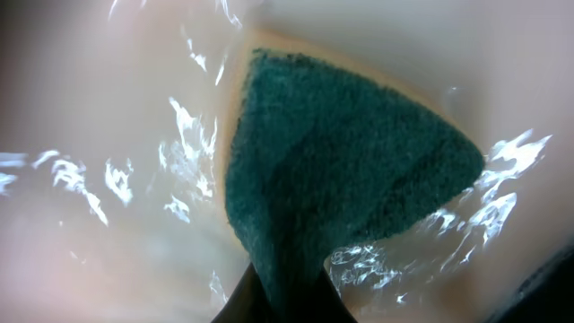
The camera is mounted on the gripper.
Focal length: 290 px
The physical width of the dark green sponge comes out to 0.059 m.
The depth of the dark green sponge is 0.082 m.
